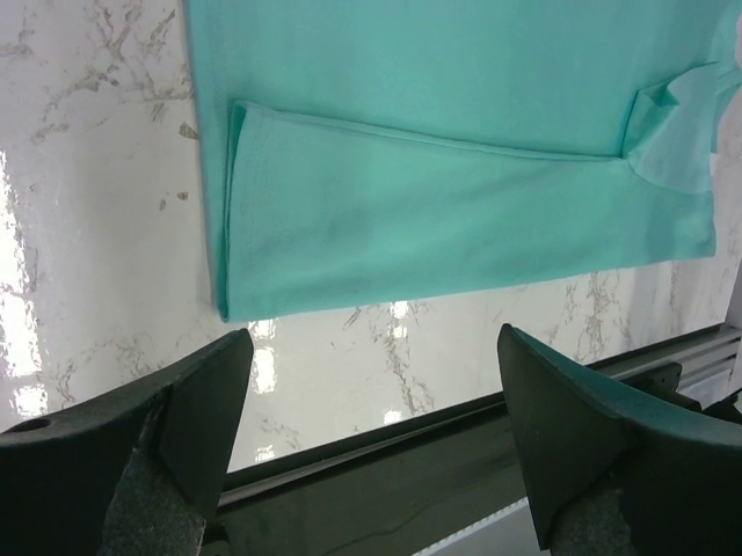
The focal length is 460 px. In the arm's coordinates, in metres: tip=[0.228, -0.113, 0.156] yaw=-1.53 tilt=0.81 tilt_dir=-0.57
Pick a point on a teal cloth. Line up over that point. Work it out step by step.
Teal cloth: pixel (400, 150)
Where the gripper would land: (247, 261)
Gap right in the picture ≈ 0.109 m
Gap up in the picture ≈ 0.066 m
Picture right, in the arm's axes = (cos(yaw), sin(yaw)) = (cos(-1.53), sin(-1.53)) = (0.041, -0.999)
Picture up, in the arm's axes = (-sin(yaw), cos(yaw)) = (0.999, 0.041)
Move = gap right × picture right + gap up × picture up = 0.109 × (0.041, -0.999) + 0.066 × (0.999, 0.041) = (0.070, -0.106) m
New position = tip + move = (0.228, -0.113) + (0.070, -0.106) = (0.298, -0.219) m
Length of the move = √(0.070² + (-0.106)²) = 0.127 m
Lined up before the move (within 0.02 m)? 0.127 ≥ 0.02, so no
